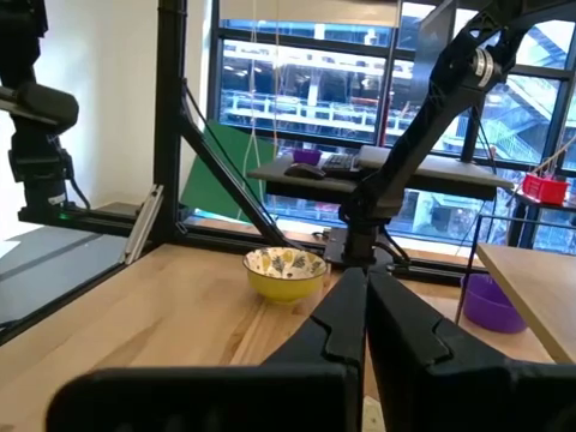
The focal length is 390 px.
**Tell me the depth offset from pixel x=283, y=186 to pixel x=570, y=91. (Unit: m) Digits only.**
1.80

**Which is farther from the spot the photo was taken from, pixel x=126, y=118 or pixel x=213, y=141?**
pixel x=126, y=118

**Pixel x=388, y=53 is less than 5.2 m from camera, true? Answer yes or no.**
Yes

